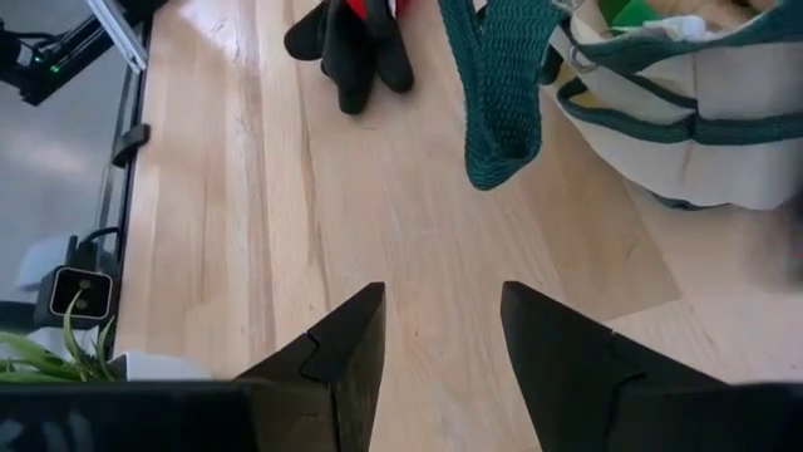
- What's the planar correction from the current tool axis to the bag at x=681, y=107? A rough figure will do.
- Right by 7 centimeters; up by 5 centimeters.
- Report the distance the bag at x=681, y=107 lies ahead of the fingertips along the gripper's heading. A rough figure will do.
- About 2 centimeters.
